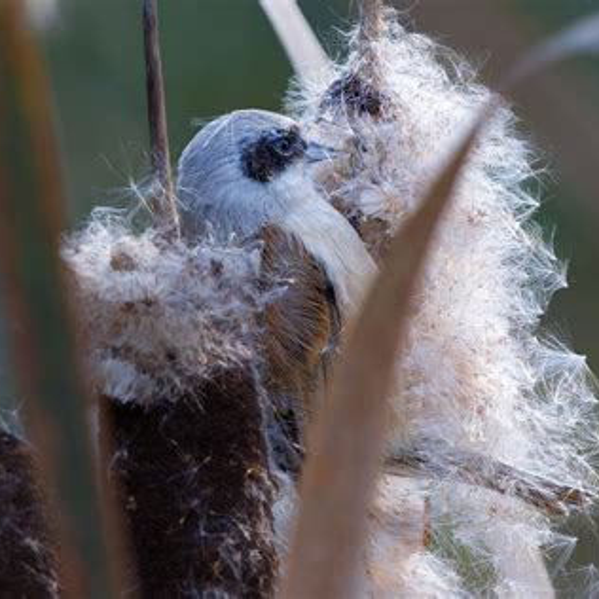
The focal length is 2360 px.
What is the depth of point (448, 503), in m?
0.41
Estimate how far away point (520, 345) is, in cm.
41.7
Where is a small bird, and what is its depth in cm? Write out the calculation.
Pixel: (296, 251)
Opposite edges: (239, 110), (296, 471)
Size in pixels = √((296 − 239)² + (471 − 110)²) = 365 px
Real size ≈ 6.6 cm
Depth = focal length × real size / size in pixels = 2360 × 6.6 / 365 = 42.7 cm
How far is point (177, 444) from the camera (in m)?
0.34
